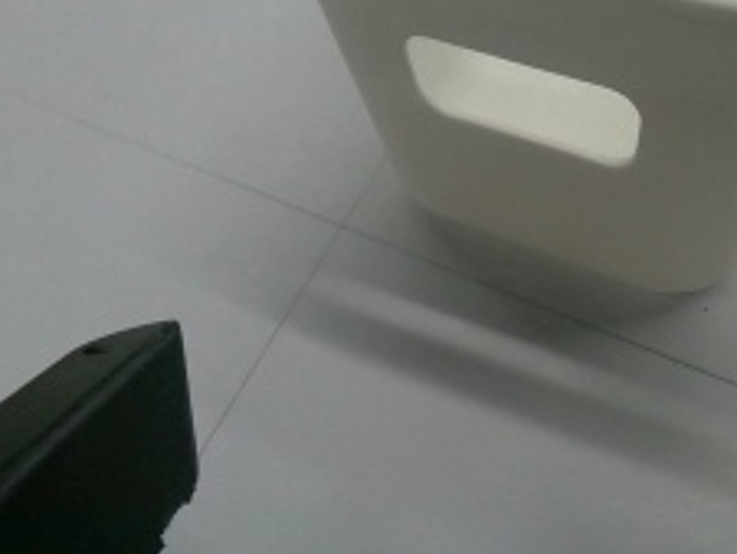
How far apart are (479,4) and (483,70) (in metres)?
0.105

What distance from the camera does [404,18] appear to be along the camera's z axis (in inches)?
4.38

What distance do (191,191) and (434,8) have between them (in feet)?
0.392

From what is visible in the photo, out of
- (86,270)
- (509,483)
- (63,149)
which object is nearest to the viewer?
(509,483)

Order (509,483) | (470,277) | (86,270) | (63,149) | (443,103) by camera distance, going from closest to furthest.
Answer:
(443,103) → (509,483) → (470,277) → (86,270) → (63,149)

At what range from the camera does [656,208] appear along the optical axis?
0.408ft

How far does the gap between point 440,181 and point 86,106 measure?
0.419ft

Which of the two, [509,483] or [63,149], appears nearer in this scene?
[509,483]

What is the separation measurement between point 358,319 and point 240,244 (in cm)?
4.1

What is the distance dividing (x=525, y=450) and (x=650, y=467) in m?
0.028

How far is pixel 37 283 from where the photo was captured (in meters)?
0.206

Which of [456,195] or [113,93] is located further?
[113,93]

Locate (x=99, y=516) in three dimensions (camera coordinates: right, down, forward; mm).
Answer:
(-26, 23, 72)

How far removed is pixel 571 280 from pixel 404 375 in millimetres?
47

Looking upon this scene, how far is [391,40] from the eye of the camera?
11.9cm

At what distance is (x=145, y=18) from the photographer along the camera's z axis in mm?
245

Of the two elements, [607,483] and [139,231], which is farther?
[139,231]

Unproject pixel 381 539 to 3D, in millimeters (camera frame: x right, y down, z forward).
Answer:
(3, 57, 154)

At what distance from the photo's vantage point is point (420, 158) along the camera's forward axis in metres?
0.154

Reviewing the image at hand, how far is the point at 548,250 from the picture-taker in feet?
0.536

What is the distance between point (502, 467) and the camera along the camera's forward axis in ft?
0.508

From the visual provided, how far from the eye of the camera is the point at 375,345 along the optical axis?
0.175 metres

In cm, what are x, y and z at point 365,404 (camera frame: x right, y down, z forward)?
(0.0, 3.0, 16.9)
